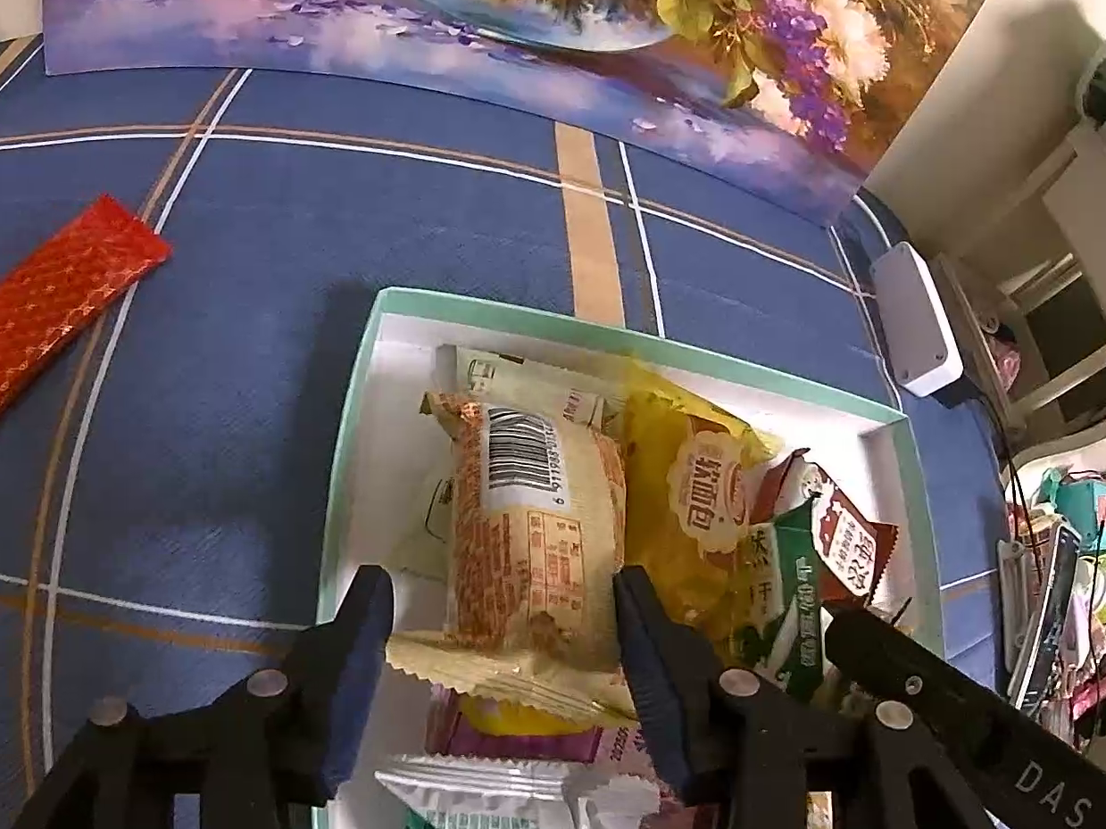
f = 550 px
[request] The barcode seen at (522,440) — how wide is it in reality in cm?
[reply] 1.9
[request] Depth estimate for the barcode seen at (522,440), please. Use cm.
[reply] 14.7
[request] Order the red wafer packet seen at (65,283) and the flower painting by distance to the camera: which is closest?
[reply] red wafer packet
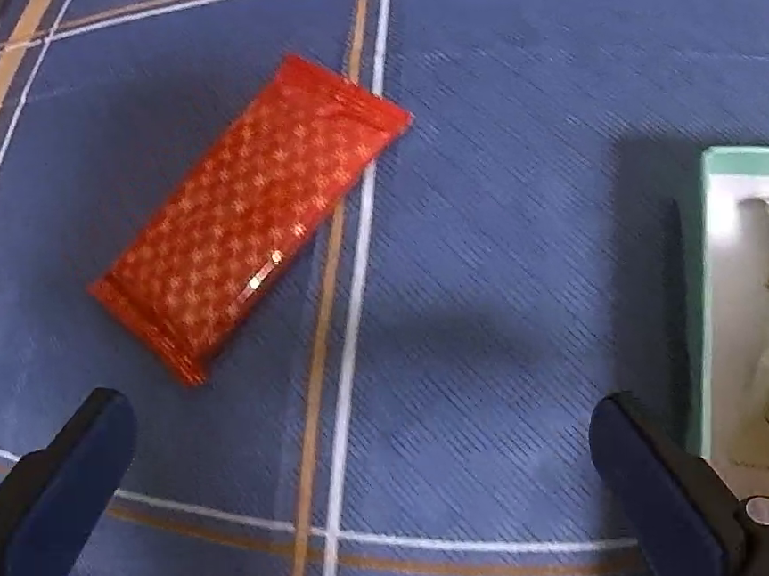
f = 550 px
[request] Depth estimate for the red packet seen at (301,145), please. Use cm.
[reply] 19.0
